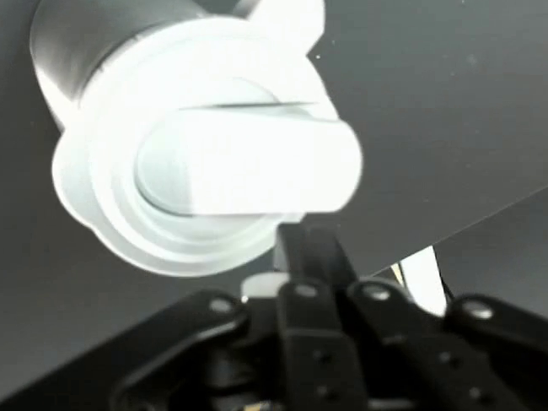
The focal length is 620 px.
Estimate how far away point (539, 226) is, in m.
0.614
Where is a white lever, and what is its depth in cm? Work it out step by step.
Location: (231, 160)
Opposite edges: (137, 164), (361, 157)
Span in pixels = √((361 - 137)² + (164 - 157)²) = 224 px
Physical span ≈ 6.9 cm
Distance from the camera = focal length · physical span / span in pixels = 620 · 6.9 / 224 = 19.1 cm
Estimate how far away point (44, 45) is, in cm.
36.2
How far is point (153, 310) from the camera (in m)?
0.508
